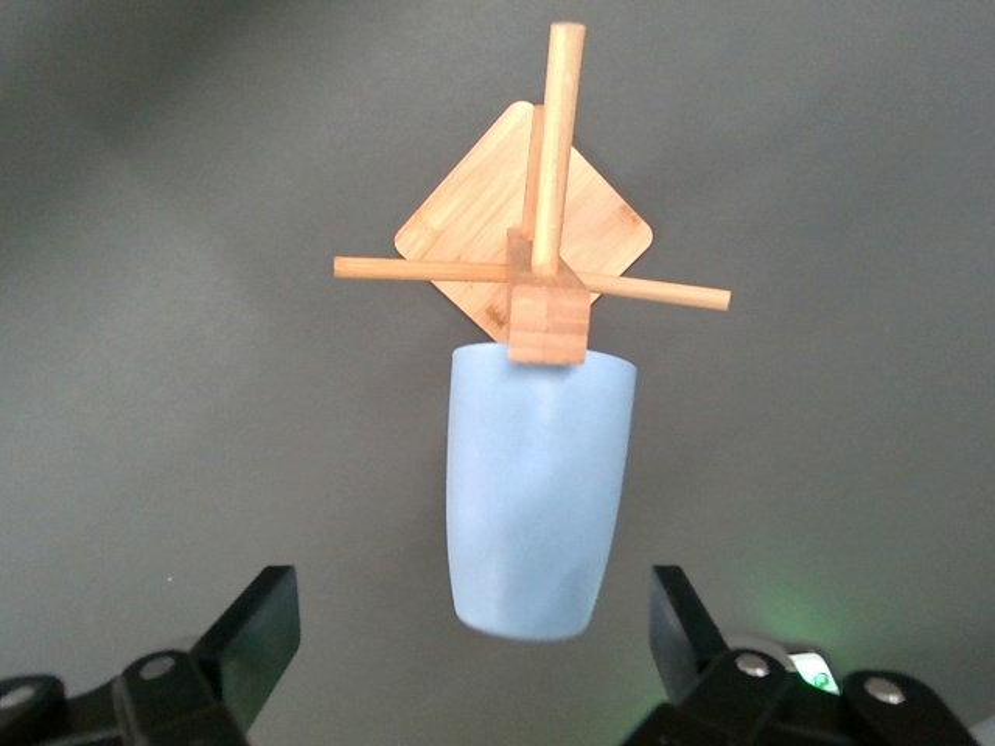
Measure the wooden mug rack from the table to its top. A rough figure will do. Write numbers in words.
fourteen inches

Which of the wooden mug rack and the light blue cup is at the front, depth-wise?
the light blue cup

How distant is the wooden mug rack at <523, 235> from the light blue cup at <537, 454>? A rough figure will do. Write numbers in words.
twelve inches

